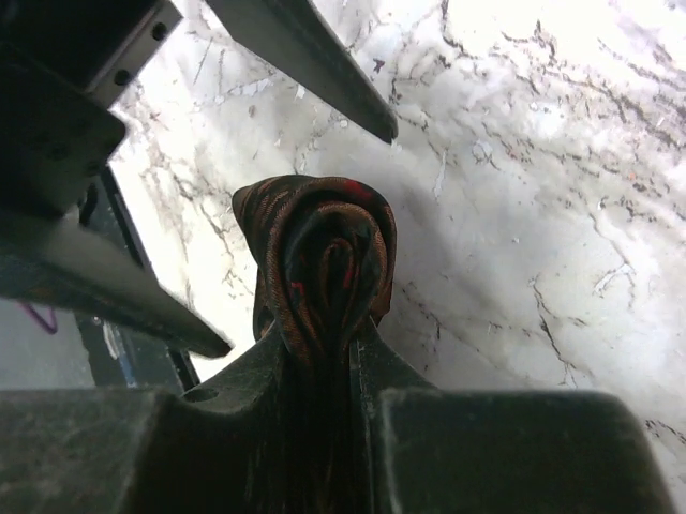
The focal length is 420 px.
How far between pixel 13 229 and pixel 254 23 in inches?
3.20

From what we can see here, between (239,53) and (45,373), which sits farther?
(45,373)

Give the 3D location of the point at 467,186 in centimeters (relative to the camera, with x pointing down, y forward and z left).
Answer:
(-2.6, 15.1, -4.4)

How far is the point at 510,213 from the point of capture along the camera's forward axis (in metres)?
0.142

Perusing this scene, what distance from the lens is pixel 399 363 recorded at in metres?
0.089

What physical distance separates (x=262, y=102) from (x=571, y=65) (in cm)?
15.2

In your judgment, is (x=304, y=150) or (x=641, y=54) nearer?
(x=641, y=54)

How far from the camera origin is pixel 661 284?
0.378ft

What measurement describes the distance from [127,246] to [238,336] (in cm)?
15.8

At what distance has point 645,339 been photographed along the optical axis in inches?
4.64

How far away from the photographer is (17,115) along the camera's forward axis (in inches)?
4.55

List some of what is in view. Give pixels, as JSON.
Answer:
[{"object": "dark brown tie", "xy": [322, 252]}]

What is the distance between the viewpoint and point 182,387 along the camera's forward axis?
281mm

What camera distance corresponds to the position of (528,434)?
1.19 inches

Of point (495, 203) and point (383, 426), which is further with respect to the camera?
point (495, 203)

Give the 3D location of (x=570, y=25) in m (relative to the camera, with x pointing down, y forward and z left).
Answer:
(-0.073, 0.129, -0.070)

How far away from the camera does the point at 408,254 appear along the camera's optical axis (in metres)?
0.168
